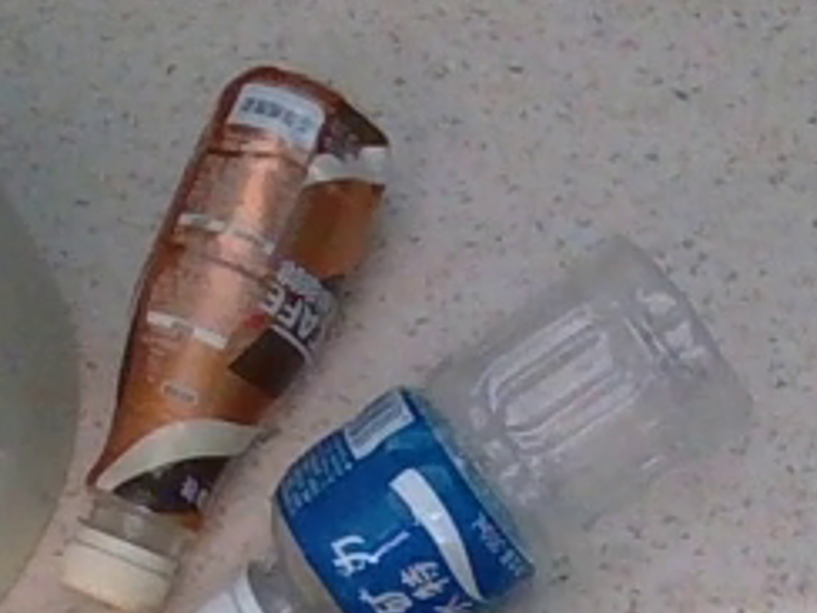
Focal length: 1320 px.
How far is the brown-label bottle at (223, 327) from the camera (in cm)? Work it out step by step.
Real span ≈ 16.4 cm
Opposite edges: (100, 602), (332, 89)
Span in pixels = √((332 − 100)² + (602 − 89)²) = 563 px
Depth = focal length × real span ÷ span in pixels = 1320 × 16.4 ÷ 563 = 38.5 cm
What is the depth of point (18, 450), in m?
0.379
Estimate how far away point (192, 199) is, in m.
0.384
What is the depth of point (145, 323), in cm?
38.0
